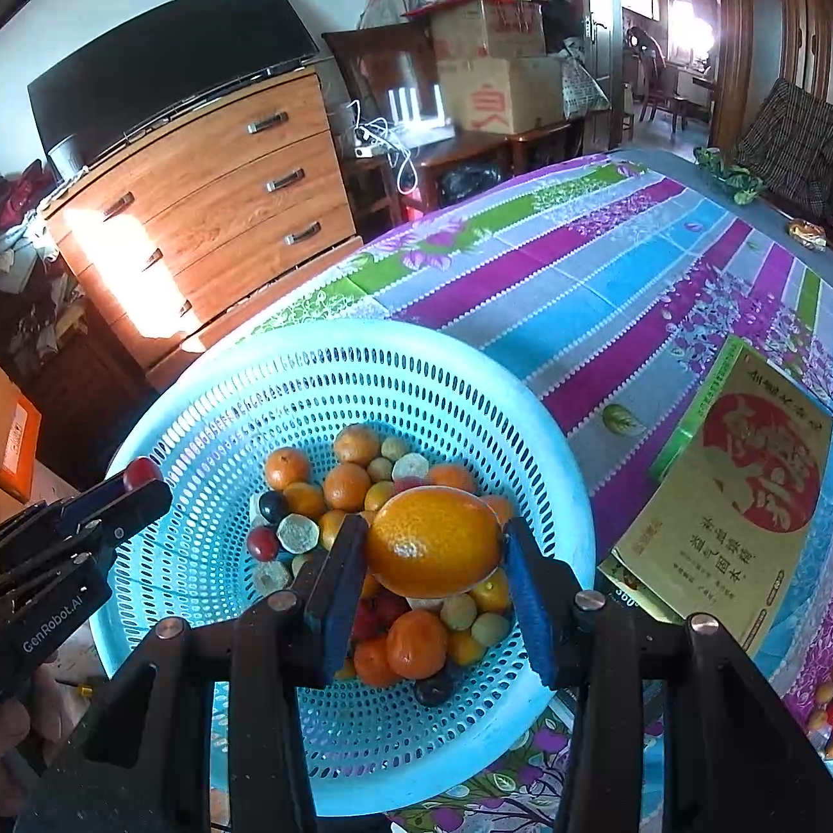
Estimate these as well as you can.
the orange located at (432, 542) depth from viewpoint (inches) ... 4.1
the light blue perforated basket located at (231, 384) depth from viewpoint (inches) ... 11.8
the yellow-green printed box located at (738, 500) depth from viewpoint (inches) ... 7.6
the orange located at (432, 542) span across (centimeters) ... 3.8
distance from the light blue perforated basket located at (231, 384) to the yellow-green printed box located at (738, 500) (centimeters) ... 38.9
